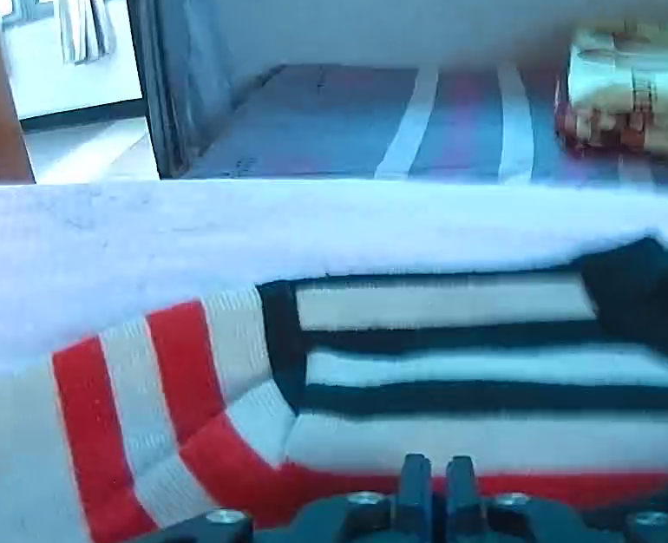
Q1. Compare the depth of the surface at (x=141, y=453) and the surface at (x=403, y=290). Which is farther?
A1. The surface at (x=403, y=290)

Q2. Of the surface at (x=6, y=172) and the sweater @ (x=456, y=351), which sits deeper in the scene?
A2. The surface at (x=6, y=172)

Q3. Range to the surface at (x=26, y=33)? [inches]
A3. 123.0 in

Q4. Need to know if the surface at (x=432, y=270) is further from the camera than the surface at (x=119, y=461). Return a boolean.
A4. True

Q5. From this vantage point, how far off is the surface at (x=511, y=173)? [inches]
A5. 38.9 in

